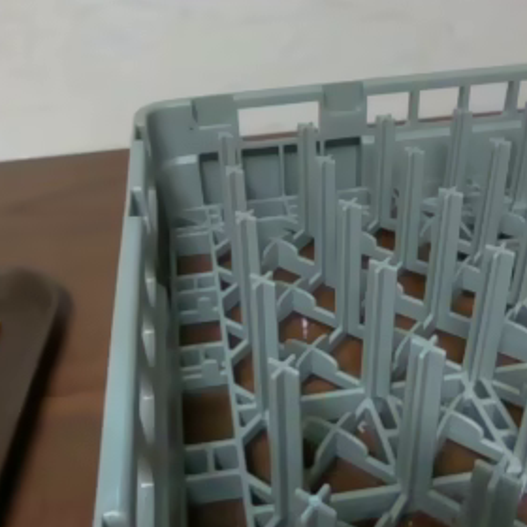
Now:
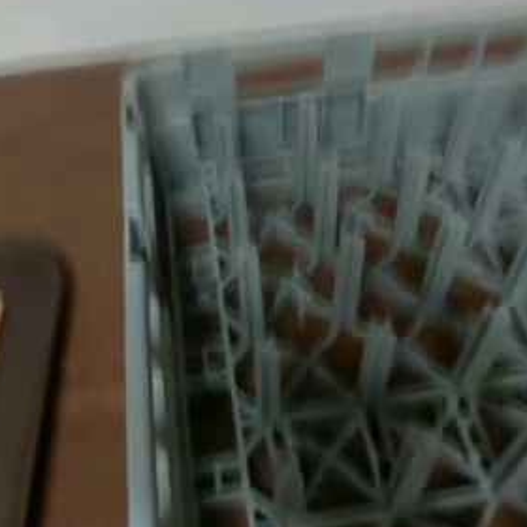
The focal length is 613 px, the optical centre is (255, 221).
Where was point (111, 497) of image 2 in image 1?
[90, 487]
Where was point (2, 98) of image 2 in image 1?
[22, 174]
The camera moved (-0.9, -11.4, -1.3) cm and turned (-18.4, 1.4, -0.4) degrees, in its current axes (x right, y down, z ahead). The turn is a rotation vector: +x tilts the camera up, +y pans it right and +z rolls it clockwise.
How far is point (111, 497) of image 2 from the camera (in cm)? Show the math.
Same point in image 1: (90, 487)
Lens distortion: small
Without the rotation = (90, 487) rotated by (18.4, -1.4, 0.4) degrees = (86, 275)
Shift in y = 275 - 497 = -222 px
Pixels from centre = 275 - 221 = 54 px
Depth = (focal length * move down - pixels from centre * move ahead) / shift = (613 * (-11.4) - 54 * (-1.3)) / (-222) = (-6988.2 - (-70.2)) / (-222) = -6918 / (-222) = 31.2 cm
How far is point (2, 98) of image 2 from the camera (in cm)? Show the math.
Same point in image 1: (22, 174)
Lens distortion: small
Without the rotation = (22, 174) rotated by (18.4, -1.4, 0.4) degrees = (-14, -40)
Shift in y = -40 - 98 = -138 px
Pixels from centre = -40 - 221 = -261 px
Depth = (focal length * move down - pixels from centre * move ahead) / shift = (613 * (-11.4) - (-261) * (-1.3)) / (-138) = (-6988.2 - 339.3) / (-138) = -7327.5 / (-138) = 53.1 cm
